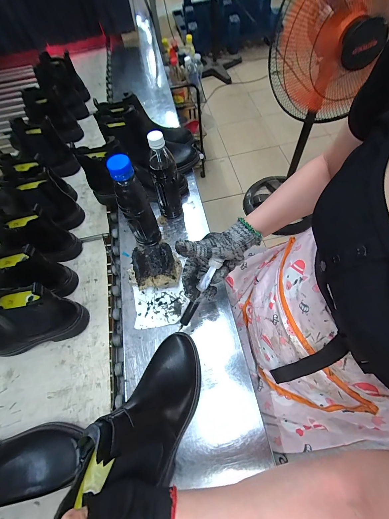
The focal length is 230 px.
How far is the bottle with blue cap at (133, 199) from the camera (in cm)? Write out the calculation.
Opposite edges: (113, 154), (152, 246)
True size ≈ 20.7 cm
Apparent size = √((152 - 113)² + (246 - 154)²) = 100 px
Distance = focal length × true size / apparent size = 230 × 20.7 / 100 = 47.6 cm
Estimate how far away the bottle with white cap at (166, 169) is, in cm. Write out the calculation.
Opposite edges: (158, 130), (170, 219)
True size ≈ 20.4 cm
Apparent size = √((170 - 158)² + (219 - 130)²) = 90 px
Distance = focal length × true size / apparent size = 230 × 20.4 / 90 = 52.1 cm
